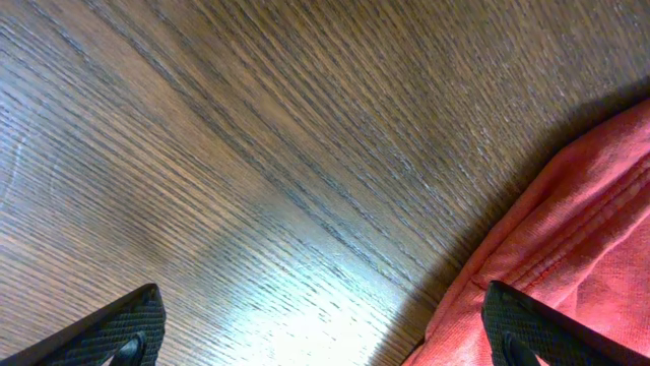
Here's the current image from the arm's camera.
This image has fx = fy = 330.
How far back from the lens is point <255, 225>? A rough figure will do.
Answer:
Point <255, 225> sits about 107 millimeters away.
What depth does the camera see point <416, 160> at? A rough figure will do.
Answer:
It's 109 millimeters away.
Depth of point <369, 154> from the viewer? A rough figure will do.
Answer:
105 millimeters.
